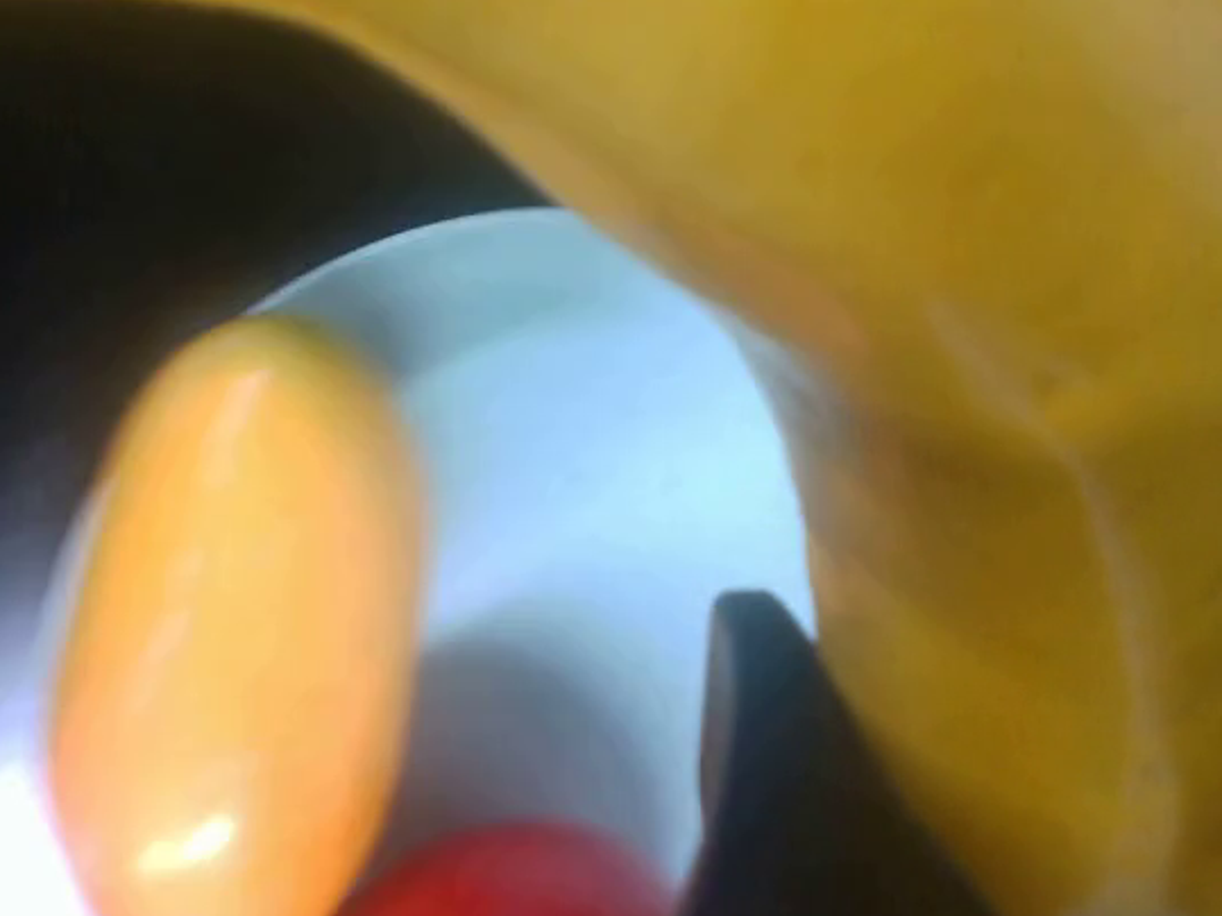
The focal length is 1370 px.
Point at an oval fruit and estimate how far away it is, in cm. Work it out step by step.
Pixel: (227, 629)
Opposite edges: (67, 623), (412, 677)
Span in pixels = √((412 - 67)² + (677 - 623)²) = 349 px
True span ≈ 5.7 cm
Distance = focal length × true span / span in pixels = 1370 × 5.7 / 349 = 22.4 cm
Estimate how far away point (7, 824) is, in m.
0.257
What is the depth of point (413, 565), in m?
0.225
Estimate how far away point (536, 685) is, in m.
0.278
